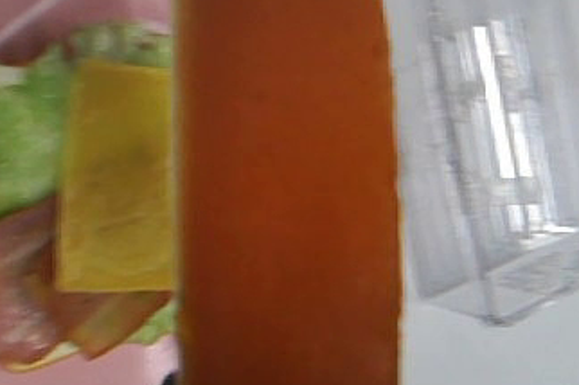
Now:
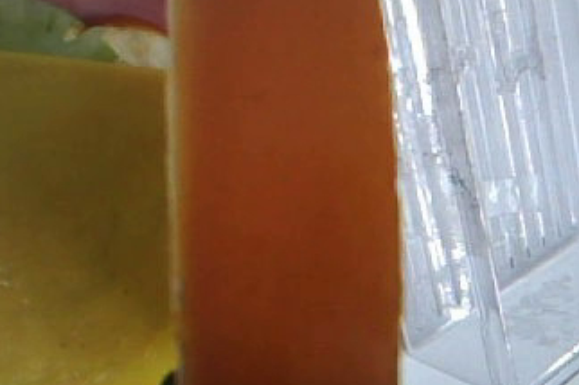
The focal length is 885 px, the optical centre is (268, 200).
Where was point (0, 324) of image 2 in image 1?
[153, 224]
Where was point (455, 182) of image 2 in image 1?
[449, 167]
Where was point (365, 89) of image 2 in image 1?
moved
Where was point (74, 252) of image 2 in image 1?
hidden
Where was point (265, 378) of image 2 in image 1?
moved
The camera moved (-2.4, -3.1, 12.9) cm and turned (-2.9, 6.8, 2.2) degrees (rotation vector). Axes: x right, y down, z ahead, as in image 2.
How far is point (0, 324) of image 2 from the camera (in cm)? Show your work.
In image 1: (153, 224)
Lens distortion: small
Corrected for the turn = (153, 224) rotated by (2.9, -6.8, -2.2) degrees = (44, 186)
Shift in y = 186 - 324 = -138 px
Pixels from centre = 186 - 200 = -14 px
Depth = (focal length * move down - pixels from centre * move ahead) / shift = (885 * (-3.1) - (-14) * 12.9) / (-138) = (-2743.5 - (-180.6)) / (-138) = -2562.9 / (-138) = 18.6 cm
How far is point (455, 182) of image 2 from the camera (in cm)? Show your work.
In image 1: (449, 167)
Lens distortion: small
Corrected for the turn = (449, 167) rotated by (2.9, -6.8, -2.2) degrees = (340, 118)
Shift in x = 340 - 455 = -115 px
Pixels from centre = 340 - 268 = 72 px
Depth = (focal length * move right - pixels from centre * move ahead) / shift = (885 * (-2.4) - 72 * 12.9) / (-115) = (-2124 - 928.8) / (-115) = -3052.8 / (-115) = 26.5 cm
